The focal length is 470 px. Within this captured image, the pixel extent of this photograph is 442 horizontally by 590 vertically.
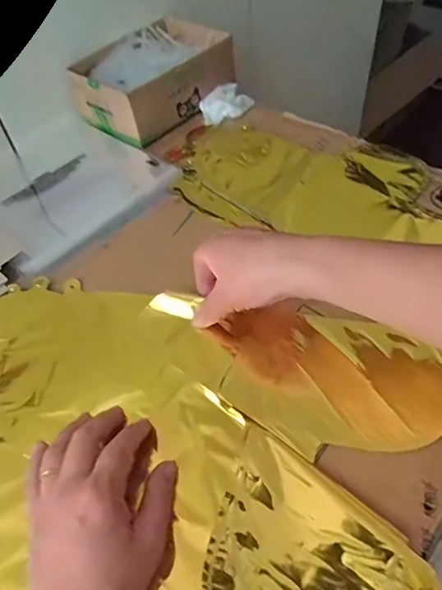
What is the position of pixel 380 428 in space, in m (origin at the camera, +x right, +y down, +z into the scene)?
(0.119, 0.099, 0.350)

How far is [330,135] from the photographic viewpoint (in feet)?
1.846

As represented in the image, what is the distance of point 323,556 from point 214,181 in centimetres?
39.0

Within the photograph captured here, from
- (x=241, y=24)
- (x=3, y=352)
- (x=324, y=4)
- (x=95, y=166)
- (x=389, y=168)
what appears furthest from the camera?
(x=241, y=24)

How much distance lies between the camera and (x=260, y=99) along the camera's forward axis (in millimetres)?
954

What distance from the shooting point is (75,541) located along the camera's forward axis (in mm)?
268

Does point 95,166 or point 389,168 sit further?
point 95,166

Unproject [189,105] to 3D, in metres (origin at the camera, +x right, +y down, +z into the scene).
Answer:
(-0.041, -0.248, 0.616)

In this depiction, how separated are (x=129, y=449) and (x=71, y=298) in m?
0.178

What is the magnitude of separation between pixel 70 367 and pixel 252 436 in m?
0.167

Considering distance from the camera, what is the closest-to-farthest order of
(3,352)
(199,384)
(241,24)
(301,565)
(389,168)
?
(301,565) < (199,384) < (3,352) < (389,168) < (241,24)

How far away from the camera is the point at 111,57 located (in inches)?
24.84

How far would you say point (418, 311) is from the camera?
0.301 m

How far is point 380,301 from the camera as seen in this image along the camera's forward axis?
1.015 ft

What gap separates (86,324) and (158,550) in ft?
0.672

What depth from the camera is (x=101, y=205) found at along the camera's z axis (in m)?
0.602

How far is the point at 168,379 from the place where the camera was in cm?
38.3

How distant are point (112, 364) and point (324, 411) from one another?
178 mm

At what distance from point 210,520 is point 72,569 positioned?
0.313ft

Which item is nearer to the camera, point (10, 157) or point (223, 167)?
point (223, 167)

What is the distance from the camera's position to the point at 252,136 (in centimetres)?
57.4

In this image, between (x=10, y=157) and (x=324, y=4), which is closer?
(x=10, y=157)

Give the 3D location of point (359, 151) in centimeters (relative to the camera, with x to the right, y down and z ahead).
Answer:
(16.0, -16.5, 54.3)
